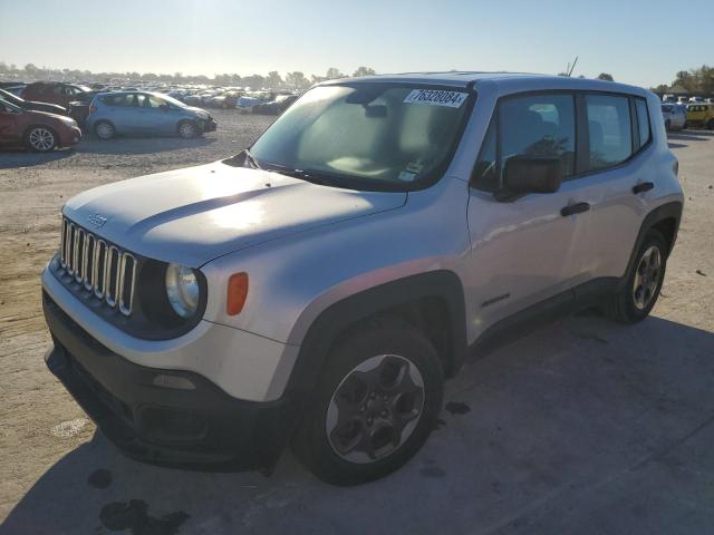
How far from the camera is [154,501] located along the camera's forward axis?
2.75 metres

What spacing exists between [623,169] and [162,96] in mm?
18085

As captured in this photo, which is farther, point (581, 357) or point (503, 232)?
point (581, 357)

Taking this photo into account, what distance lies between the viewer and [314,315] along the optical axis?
2.38 m

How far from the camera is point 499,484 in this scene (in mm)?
2945

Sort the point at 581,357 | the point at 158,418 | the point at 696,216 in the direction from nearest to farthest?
the point at 158,418 < the point at 581,357 < the point at 696,216

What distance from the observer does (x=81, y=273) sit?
290 cm

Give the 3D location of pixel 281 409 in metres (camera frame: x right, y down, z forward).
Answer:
(-0.29, 0.55, 2.40)

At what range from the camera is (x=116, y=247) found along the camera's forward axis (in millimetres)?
2594

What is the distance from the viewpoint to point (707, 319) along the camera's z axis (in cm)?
514

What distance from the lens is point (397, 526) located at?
264 cm

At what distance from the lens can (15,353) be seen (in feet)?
13.2

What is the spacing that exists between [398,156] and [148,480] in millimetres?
2005

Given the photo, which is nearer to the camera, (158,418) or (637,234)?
(158,418)

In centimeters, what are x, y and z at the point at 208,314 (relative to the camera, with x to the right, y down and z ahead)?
(-55, 17, 227)

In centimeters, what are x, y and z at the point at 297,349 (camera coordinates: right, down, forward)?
(-23, 31, 237)

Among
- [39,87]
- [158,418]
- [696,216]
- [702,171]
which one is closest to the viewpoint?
[158,418]

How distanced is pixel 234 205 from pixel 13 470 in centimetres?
164

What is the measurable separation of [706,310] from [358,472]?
396cm

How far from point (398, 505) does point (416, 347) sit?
0.71 m

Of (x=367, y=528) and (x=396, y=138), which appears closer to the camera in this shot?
(x=367, y=528)

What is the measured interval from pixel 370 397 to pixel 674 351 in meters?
2.84

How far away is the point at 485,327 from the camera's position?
3.30m
